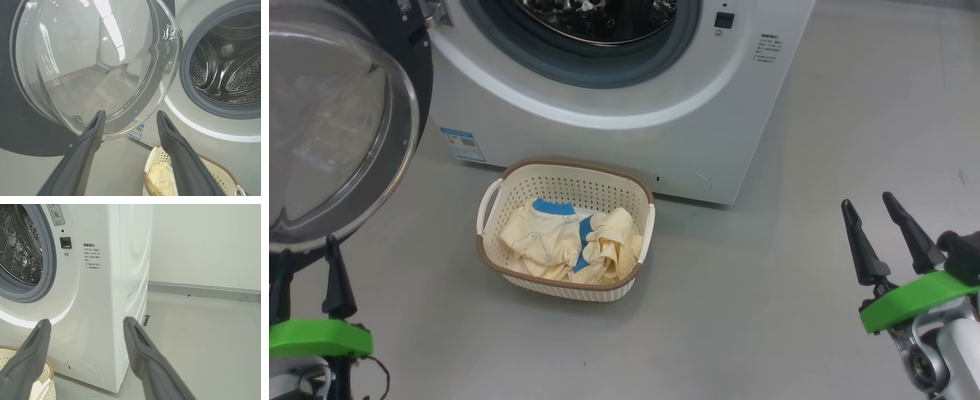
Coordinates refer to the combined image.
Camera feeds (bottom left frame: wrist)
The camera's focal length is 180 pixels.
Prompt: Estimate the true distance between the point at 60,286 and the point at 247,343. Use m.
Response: 0.772 m.

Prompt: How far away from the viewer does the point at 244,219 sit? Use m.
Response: 0.879 m.

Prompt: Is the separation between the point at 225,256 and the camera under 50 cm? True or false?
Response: False.

